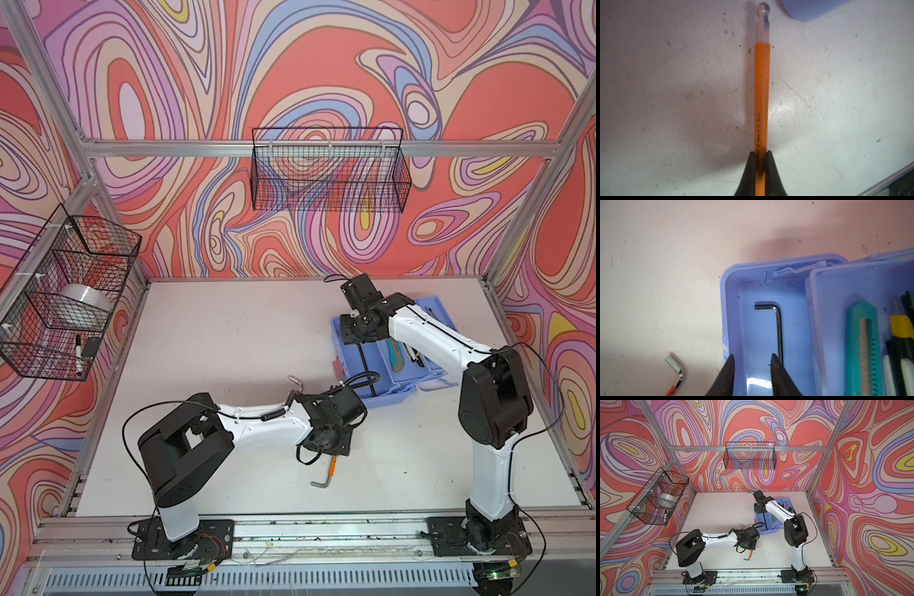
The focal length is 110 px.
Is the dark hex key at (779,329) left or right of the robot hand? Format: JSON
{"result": "right"}

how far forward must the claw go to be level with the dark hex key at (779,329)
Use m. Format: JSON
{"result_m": 0.087}

